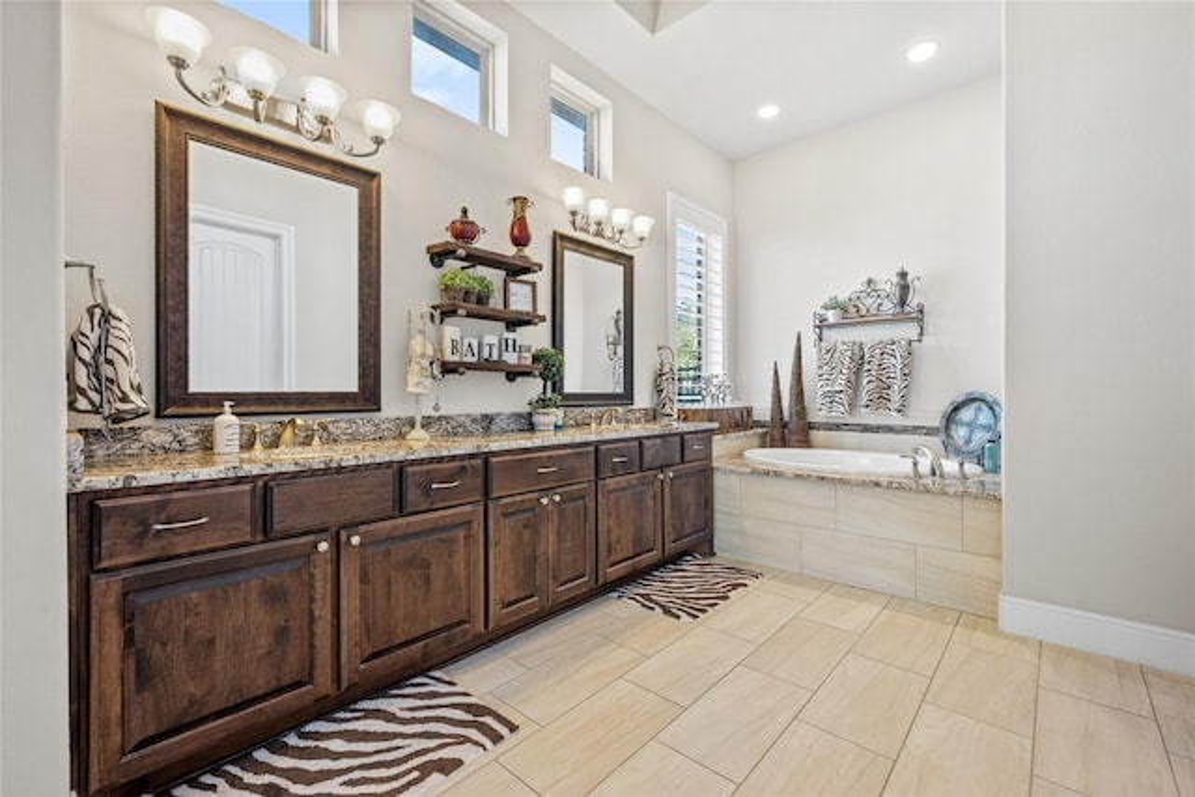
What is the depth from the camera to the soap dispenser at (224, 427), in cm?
180.4
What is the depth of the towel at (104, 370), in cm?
156.2
